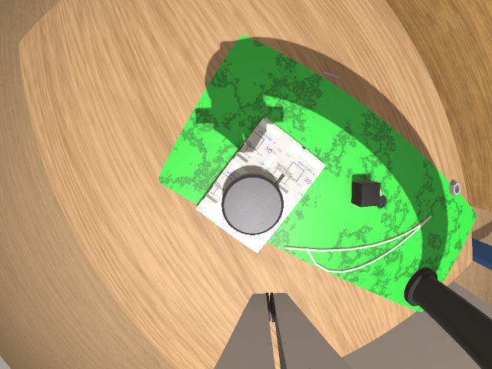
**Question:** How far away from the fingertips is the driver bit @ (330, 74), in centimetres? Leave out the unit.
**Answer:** 34.4

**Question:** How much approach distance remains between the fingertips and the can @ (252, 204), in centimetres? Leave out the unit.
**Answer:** 19.7

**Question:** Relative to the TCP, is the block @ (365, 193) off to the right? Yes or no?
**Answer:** Yes.

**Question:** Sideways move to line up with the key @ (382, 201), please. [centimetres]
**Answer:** right by 21.9

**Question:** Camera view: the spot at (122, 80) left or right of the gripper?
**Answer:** left

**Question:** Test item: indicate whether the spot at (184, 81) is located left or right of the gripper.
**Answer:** left

